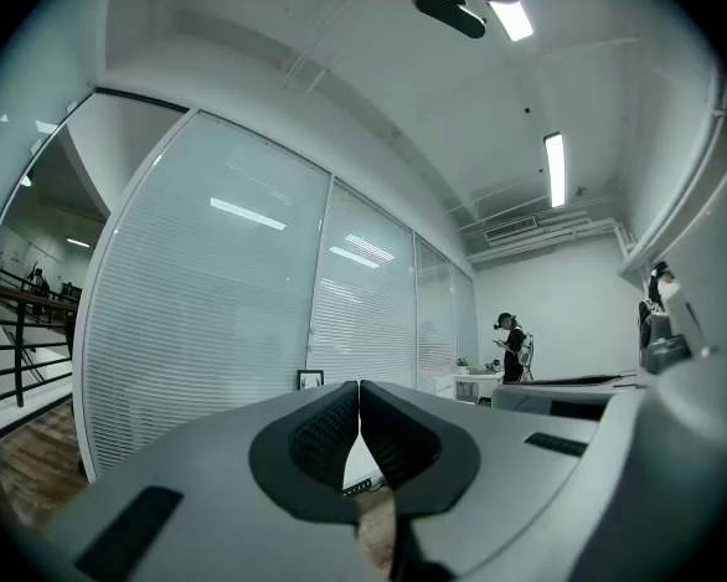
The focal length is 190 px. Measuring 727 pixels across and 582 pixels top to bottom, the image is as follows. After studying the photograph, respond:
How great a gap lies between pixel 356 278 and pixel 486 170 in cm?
258.0

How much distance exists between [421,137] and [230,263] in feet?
8.031

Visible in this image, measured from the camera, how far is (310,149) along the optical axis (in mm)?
1255

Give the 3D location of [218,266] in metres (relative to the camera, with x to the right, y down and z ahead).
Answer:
(-0.695, -0.118, 0.759)

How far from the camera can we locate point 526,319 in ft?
8.550

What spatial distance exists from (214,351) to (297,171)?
1243mm

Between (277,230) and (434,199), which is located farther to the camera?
(434,199)

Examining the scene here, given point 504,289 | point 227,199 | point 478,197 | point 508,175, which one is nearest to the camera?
point 227,199

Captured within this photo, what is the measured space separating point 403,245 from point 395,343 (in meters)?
0.983

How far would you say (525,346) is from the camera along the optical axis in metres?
1.763

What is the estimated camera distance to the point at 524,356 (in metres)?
1.747

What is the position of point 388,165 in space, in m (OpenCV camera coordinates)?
(0.321, -1.522, 2.016)

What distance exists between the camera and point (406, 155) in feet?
7.469

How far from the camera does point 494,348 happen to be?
2806 mm

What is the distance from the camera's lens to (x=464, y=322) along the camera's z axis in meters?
2.662

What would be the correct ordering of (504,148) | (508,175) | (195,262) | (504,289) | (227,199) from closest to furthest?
1. (195,262)
2. (227,199)
3. (504,148)
4. (508,175)
5. (504,289)

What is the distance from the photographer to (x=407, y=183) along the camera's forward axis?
223.8 centimetres

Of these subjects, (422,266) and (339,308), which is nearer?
(339,308)

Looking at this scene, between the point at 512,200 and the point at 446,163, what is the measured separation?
148.4 centimetres

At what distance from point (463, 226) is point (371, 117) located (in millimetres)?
2588

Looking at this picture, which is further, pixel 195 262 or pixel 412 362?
pixel 412 362

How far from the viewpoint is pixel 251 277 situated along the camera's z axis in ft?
2.835

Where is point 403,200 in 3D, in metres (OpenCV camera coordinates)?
(0.482, -1.066, 2.059)
